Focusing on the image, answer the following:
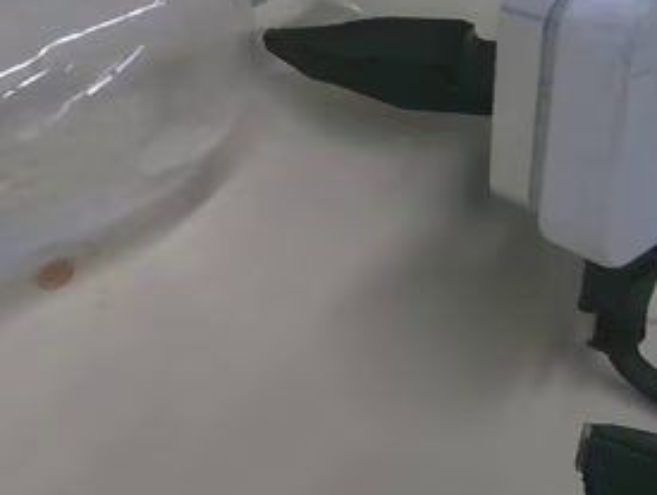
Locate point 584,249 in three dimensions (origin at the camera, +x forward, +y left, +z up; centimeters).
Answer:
(16.2, -4.1, -0.1)

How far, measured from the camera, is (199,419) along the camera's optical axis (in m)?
0.188

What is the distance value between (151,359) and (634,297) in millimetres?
98

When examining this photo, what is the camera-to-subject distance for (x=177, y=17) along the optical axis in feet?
0.723

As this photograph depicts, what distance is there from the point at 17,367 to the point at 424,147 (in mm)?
123

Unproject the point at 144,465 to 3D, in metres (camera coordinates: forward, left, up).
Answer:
(0.179, 0.036, -0.042)

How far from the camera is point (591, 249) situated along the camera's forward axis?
161mm

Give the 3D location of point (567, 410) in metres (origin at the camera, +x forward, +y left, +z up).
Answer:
(0.200, -0.049, -0.034)

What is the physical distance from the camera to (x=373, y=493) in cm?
17.9

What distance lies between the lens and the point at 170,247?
22.4 cm

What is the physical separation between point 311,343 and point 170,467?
4.4 cm

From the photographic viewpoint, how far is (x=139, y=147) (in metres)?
0.225

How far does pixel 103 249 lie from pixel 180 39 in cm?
5.2

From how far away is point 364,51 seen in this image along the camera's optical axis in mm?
232

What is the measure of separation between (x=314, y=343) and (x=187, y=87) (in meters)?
0.070

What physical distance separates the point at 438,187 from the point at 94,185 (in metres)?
0.086

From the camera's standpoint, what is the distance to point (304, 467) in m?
0.182

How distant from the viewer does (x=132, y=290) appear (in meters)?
0.213
